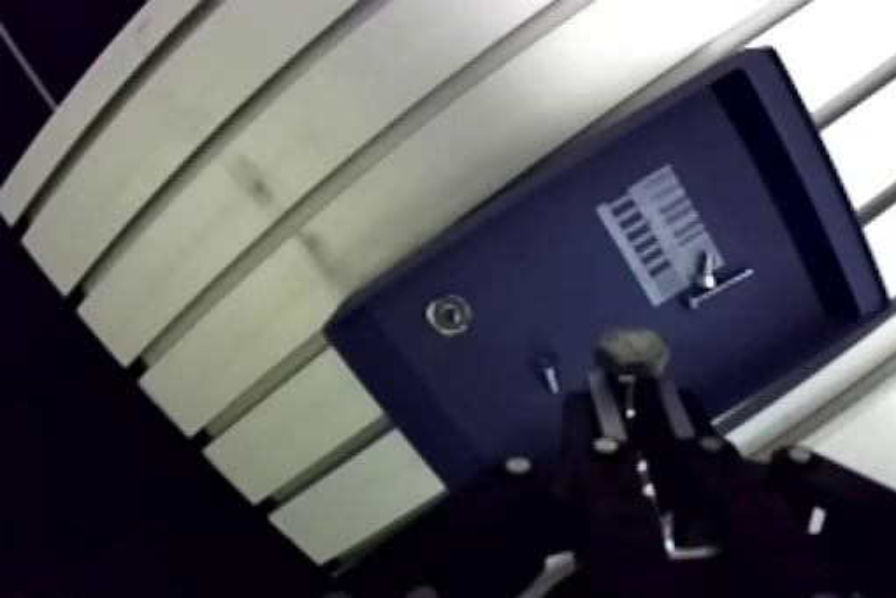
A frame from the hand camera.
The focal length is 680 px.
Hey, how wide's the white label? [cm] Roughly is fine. 4 cm
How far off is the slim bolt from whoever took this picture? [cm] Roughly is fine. 27 cm
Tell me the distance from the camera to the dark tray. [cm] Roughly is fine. 28 cm
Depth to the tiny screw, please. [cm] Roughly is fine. 29 cm
